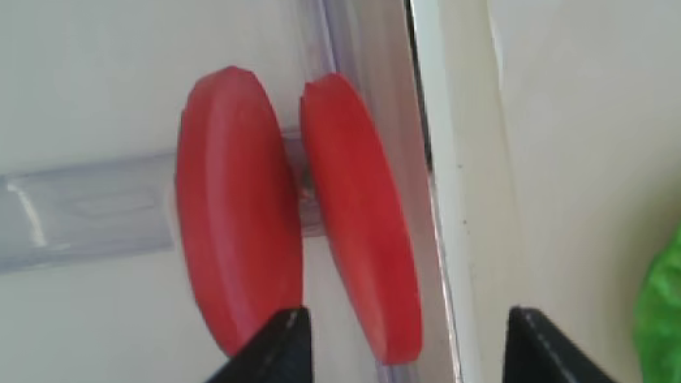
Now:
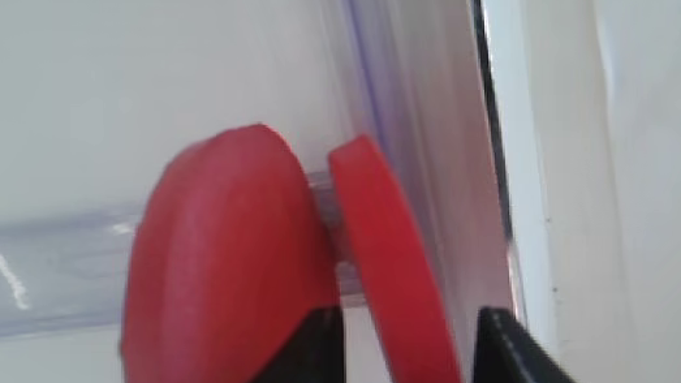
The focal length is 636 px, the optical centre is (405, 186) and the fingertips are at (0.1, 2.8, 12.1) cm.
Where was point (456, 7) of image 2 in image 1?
[392, 2]
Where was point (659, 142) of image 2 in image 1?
[536, 107]
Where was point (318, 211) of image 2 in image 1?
[286, 156]
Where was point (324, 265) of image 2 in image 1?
[291, 201]
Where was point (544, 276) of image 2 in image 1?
[456, 210]
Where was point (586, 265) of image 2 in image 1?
[487, 200]
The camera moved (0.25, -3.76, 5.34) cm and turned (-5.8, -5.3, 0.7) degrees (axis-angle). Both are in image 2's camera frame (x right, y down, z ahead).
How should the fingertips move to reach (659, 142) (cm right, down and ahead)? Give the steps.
Same point in image 1: (536, 107)
Lens distortion: small
Without the rotation = (536, 107) rotated by (5.8, 5.3, -0.7) degrees = (600, 36)
Parallax in y = 36 − 142 = -106 px
Pixels from centre = 36 − 186 = -150 px
Depth = (focal length × move down − pixels from centre × move ahead) / parallax = (636 × (-3.76) − (-150) × 5.34) / (-106) = (-2391.36 − (-801)) / (-106) = -1590.36 / (-106) = 15.0 cm
Right of the camera = (x − centre x) × depth / focal length = (659 − 405) × 15.0 / 636 = 6.0 cm
Down from the camera = (y − centre y) × depth / focal length = (142 − 186) × 15.0 / 636 = -1.0 cm
From the fingertips = (right, down, depth) − fingertips = (6.0, -1.0, 15.0) − (0.1, 2.8, 12.1) = (5.9, -3.8, 2.9) cm
Between the fingers? no
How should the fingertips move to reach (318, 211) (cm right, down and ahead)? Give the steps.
Same point in image 1: (286, 156)
Lens distortion: small
Without the rotation = (286, 156) rotated by (5.8, 5.3, -0.7) degrees = (344, 93)
Parallax in y = 93 − 211 = -118 px
Pixels from centre = 93 − 186 = -93 px
Depth = (focal length × move down − pixels from centre × move ahead) / parallax = (636 × (-3.76) − (-93) × 5.34) / (-118) = (-2391.36 − (-496.62)) / (-118) = -1894.74 / (-118) = 16.1 cm
Right of the camera = (x − centre x) × depth / focal length = (318 − 405) × 16.1 / 636 = -2.2 cm
Down from the camera = (y − centre y) × depth / focal length = (211 − 186) × 16.1 / 636 = 0.6 cm
From the fingertips = (right, down, depth) − fingertips = (-2.2, 0.6, 16.1) − (0.1, 2.8, 12.1) = (-2.3, -2.2, 4.0) cm
Between the fingers? no
